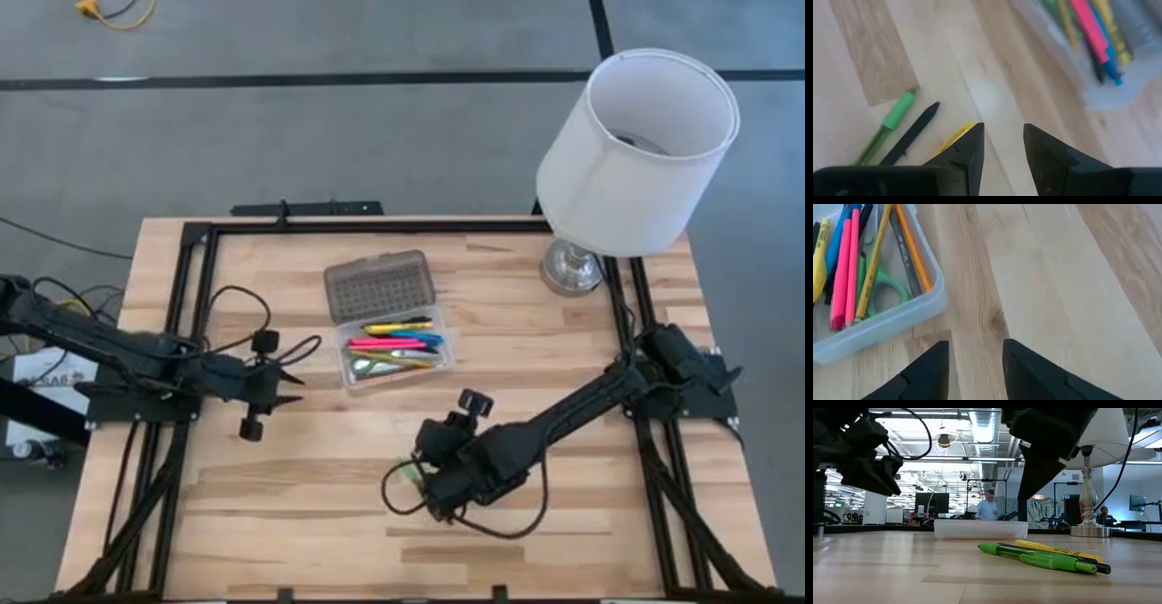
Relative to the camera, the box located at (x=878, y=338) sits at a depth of 20.5 cm.
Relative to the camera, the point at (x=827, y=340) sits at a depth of 18.2 cm.
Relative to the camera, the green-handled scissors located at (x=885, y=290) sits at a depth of 23.3 cm.
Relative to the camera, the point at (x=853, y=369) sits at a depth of 21.0 cm.
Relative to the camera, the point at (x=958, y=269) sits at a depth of 24.4 cm.
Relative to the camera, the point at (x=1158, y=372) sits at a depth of 17.8 cm.
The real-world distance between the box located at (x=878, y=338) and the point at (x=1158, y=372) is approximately 19.4 cm.
